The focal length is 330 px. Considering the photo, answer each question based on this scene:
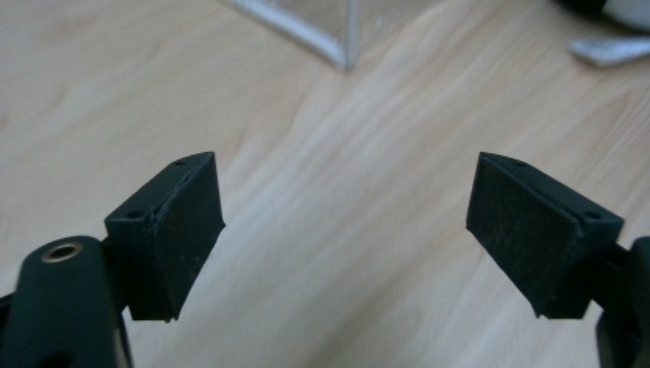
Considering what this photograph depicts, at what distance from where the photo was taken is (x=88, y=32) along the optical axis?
23.9cm

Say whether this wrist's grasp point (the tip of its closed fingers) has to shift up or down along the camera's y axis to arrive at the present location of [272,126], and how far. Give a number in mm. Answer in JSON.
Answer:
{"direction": "up", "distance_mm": 29}

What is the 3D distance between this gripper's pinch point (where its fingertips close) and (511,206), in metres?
0.051

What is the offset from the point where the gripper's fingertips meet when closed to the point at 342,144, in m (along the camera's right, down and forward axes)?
(0.005, -0.018, 0.081)

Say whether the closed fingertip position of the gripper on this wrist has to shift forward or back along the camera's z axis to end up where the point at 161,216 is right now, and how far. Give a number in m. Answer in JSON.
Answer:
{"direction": "back", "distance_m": 0.044}

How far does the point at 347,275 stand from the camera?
0.493 feet

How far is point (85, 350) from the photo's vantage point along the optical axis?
0.137 ft

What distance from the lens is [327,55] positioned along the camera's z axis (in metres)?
0.228

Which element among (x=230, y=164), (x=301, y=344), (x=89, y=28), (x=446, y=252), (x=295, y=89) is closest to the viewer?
(x=301, y=344)

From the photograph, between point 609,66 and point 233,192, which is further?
point 609,66

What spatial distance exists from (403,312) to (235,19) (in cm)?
23.2

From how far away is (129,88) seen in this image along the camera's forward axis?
210 millimetres

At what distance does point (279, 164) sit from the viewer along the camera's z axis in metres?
0.181

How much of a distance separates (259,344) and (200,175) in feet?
0.288

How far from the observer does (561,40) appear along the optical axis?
0.241 metres

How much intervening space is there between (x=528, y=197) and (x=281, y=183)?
0.124 metres

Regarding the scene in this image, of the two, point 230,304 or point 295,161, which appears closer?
point 230,304

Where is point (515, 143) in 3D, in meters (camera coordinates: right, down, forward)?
(0.110, -0.024, 0.191)

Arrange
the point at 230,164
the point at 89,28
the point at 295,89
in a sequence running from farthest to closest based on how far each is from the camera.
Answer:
the point at 89,28, the point at 295,89, the point at 230,164

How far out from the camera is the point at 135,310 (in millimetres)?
63

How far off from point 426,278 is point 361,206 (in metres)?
0.046

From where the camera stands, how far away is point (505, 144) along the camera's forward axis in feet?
0.623

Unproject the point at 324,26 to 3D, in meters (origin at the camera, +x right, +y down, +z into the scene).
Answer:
(-0.001, -0.116, 0.244)

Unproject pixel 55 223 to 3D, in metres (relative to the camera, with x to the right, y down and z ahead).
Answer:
(-0.131, 0.019, 0.161)

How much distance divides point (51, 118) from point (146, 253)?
19.4 centimetres

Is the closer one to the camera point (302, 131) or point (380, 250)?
point (380, 250)

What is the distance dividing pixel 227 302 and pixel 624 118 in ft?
0.818
